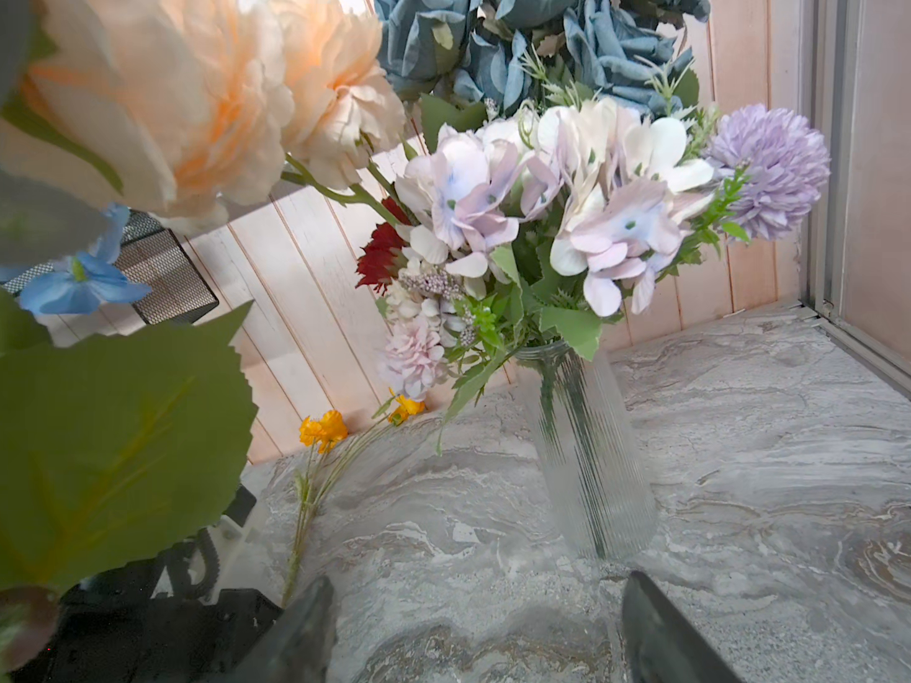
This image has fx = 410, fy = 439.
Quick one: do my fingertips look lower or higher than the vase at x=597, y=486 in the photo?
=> lower
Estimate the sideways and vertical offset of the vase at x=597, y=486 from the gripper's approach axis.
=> right 94 millimetres, down 132 millimetres
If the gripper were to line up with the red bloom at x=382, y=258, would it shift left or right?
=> left
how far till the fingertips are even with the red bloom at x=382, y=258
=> approx. 193 millimetres
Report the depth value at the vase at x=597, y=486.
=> approx. 310 millimetres
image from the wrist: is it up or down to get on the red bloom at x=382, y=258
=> up
